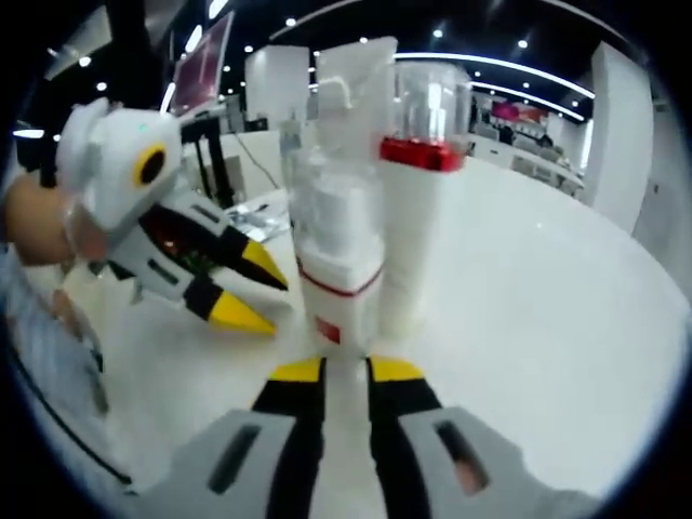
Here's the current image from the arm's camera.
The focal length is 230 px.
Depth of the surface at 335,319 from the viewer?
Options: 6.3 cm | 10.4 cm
10.4 cm
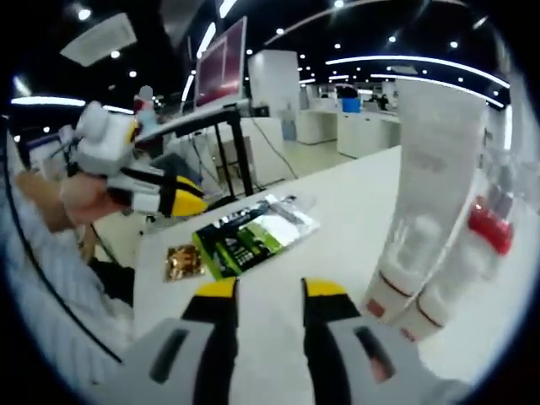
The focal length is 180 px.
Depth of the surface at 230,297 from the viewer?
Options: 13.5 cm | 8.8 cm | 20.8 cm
8.8 cm
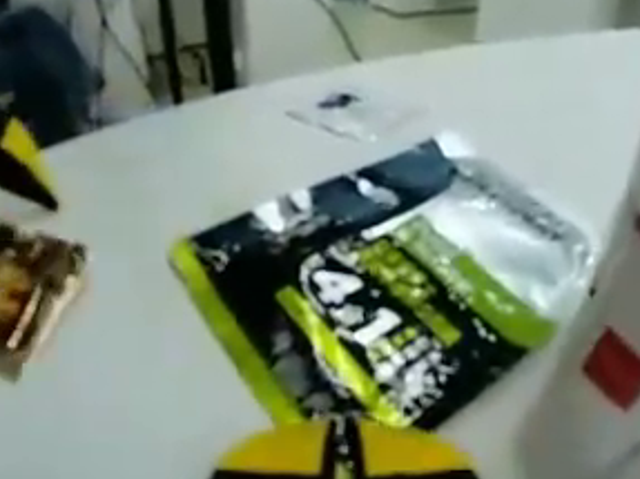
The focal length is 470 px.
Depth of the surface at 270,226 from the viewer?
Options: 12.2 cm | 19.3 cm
19.3 cm
